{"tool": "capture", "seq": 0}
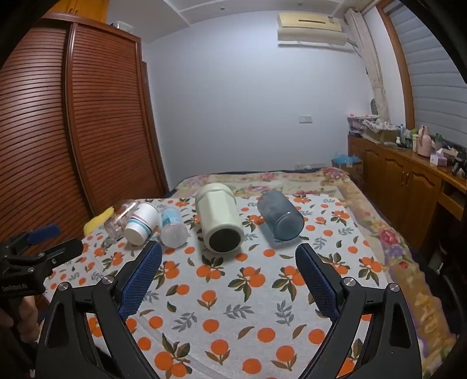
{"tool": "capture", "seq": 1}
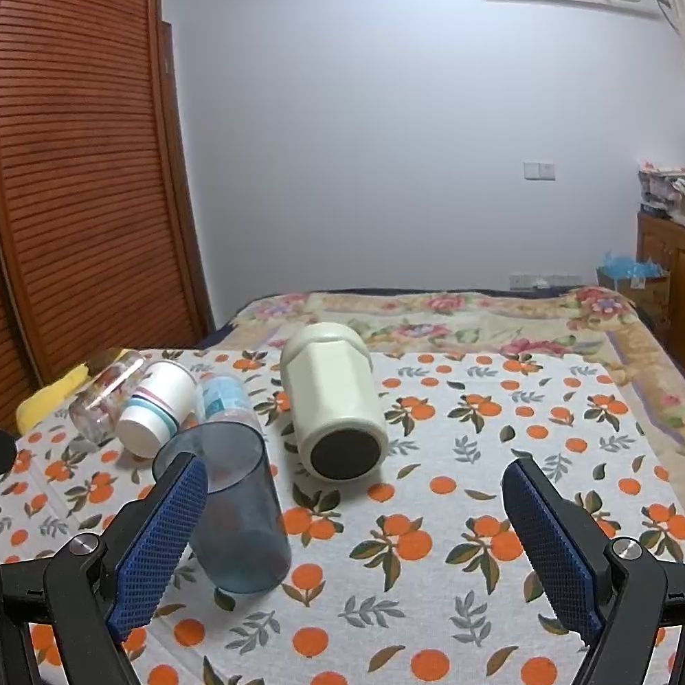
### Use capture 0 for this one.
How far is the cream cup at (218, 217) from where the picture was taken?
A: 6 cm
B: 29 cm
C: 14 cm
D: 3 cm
B

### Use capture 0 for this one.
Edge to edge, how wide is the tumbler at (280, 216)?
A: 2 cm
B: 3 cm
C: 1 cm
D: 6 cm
D

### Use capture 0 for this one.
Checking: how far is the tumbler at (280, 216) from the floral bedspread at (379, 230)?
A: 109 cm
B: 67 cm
B

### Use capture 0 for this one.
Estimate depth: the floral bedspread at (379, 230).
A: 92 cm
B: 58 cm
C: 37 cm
B

